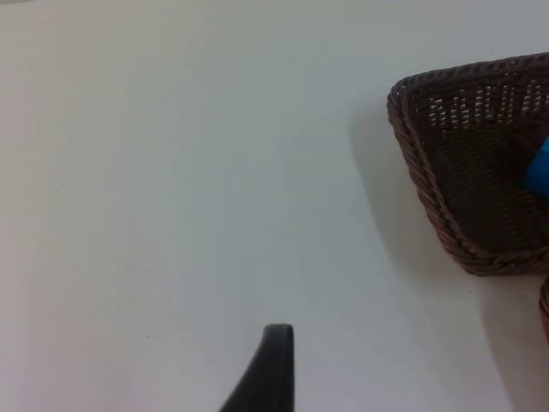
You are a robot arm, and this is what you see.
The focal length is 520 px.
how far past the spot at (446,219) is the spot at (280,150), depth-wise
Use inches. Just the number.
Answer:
5
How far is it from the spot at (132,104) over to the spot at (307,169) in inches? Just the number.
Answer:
8
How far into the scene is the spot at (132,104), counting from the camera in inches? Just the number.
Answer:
21
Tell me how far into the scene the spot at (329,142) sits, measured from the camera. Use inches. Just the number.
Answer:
20
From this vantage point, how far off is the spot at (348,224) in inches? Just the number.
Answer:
18
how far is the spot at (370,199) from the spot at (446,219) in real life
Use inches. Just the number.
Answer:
4
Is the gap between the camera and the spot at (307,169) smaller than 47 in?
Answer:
Yes.
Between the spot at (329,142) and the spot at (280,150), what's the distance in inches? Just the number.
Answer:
2
